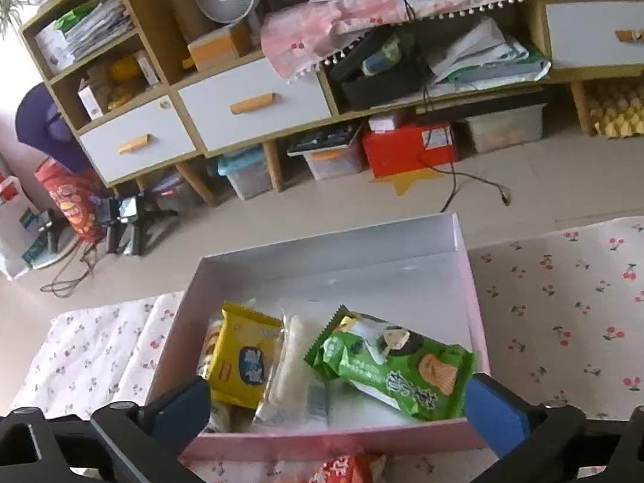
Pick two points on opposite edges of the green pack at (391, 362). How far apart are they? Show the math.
True span ≈ 5.2 cm
Opposite edges: (379, 401), (403, 327)
Span in the image = sqrt((403 - 379)^2 + (401 - 327)^2) = 78 px
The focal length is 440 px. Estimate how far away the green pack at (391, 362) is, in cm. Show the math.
Depth = focal length * true span / span in the image = 440 * 5.2 / 78 = 29.3 cm
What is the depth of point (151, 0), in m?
0.906
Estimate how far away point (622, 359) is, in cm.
26.4
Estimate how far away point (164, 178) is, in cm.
126.5
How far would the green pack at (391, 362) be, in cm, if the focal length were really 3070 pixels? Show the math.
Depth = focal length * true span / span in the image = 3070 * 5.2 / 78 = 204.7 cm
